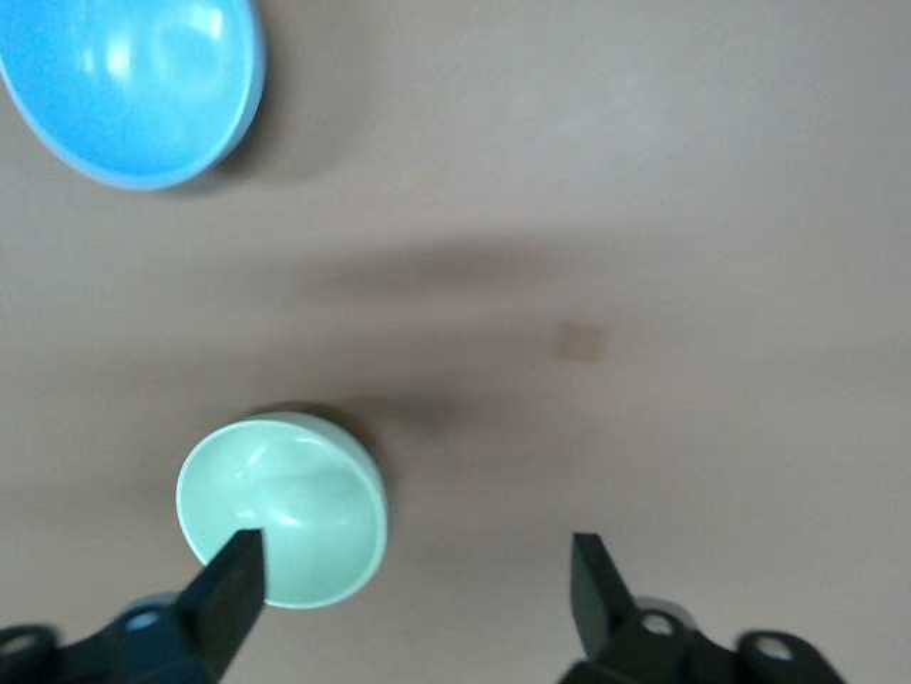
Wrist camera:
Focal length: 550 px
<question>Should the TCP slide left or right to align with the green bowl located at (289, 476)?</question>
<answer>Confirmed: left.</answer>
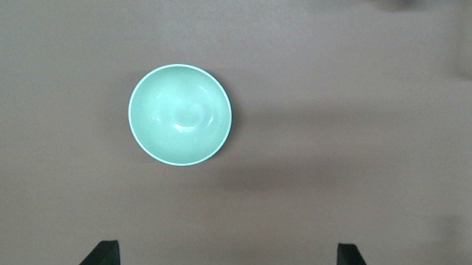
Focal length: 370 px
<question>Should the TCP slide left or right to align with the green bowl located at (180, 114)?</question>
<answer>Confirmed: left.</answer>
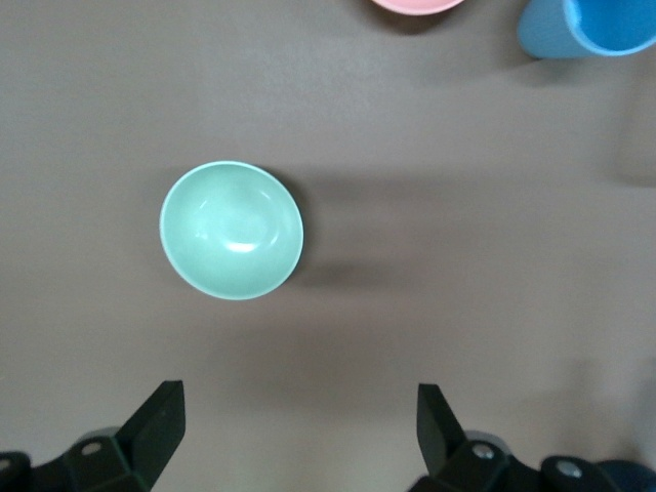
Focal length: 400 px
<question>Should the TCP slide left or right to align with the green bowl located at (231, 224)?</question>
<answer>Confirmed: left.</answer>
